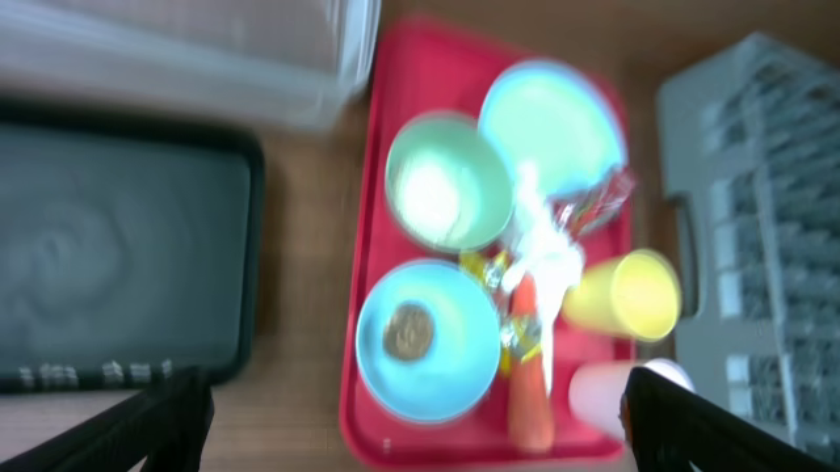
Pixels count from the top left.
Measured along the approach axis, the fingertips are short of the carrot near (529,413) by 0.18 m.
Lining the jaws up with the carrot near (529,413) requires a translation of 0.09 m to the right and 0.21 m down.
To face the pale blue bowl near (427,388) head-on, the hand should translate 0.01 m to the right and 0.19 m down.
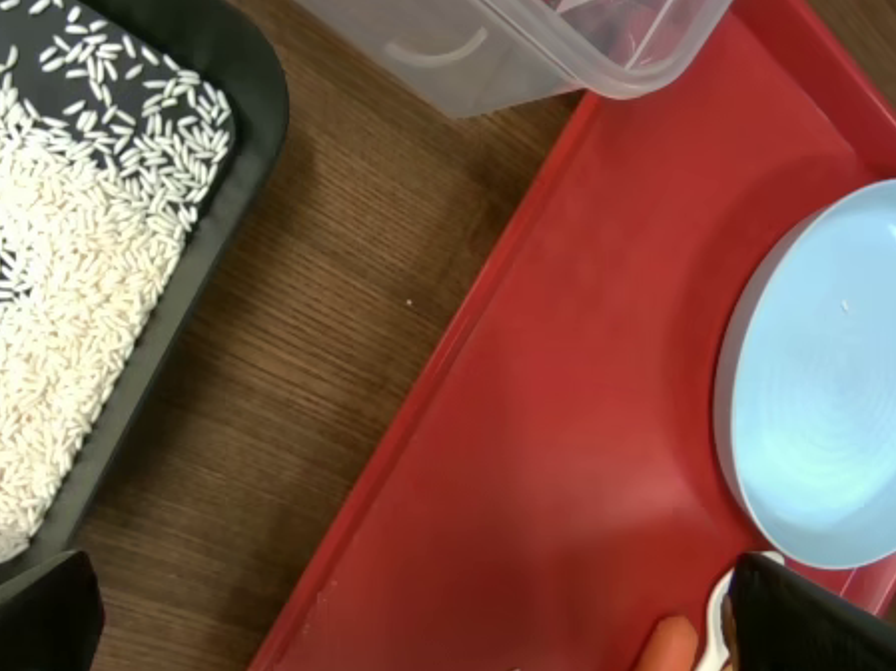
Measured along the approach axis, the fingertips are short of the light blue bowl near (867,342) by 0.22 m.
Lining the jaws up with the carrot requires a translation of 0.11 m to the right and 0.18 m down.
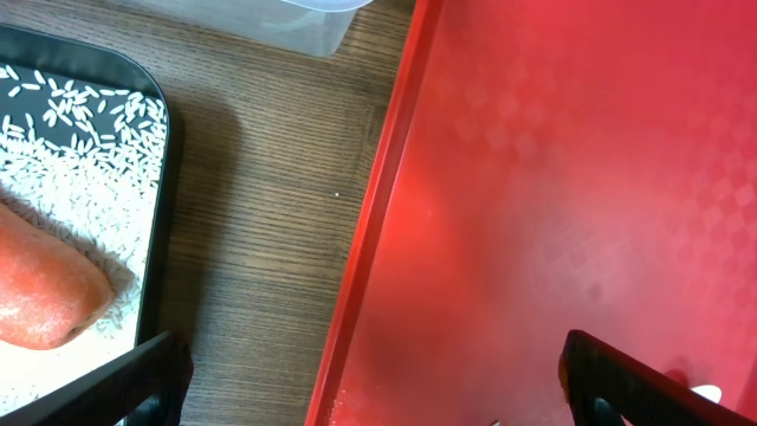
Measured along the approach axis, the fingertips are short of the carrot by 0.05 m.
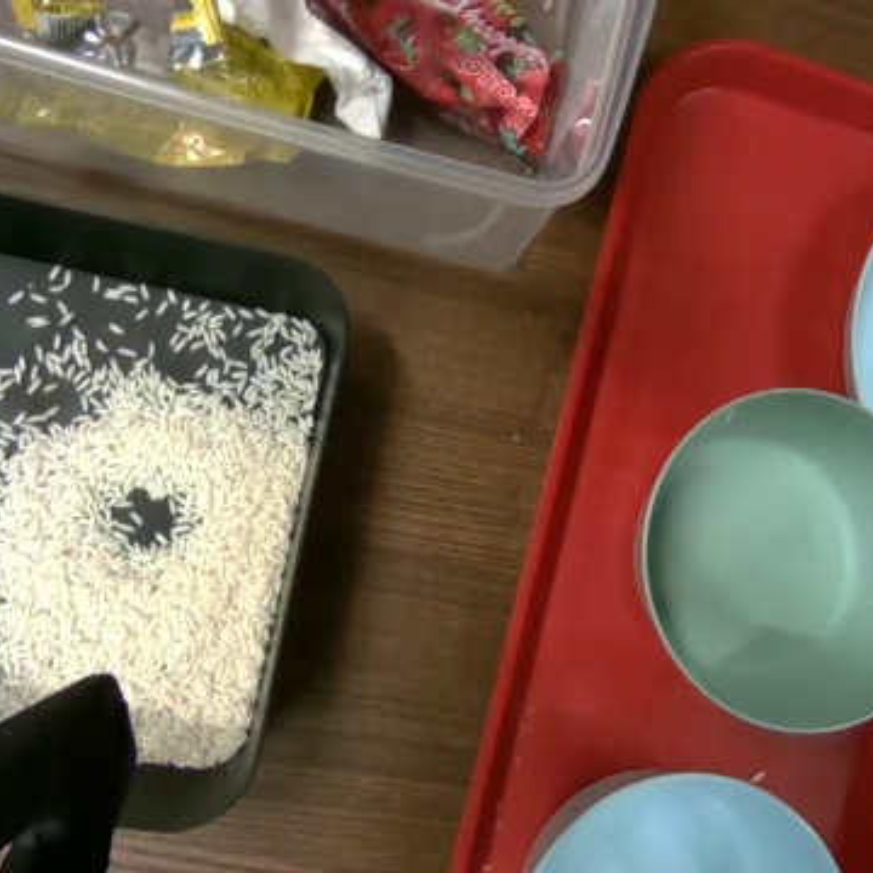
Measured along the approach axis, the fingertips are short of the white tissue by 0.25 m.
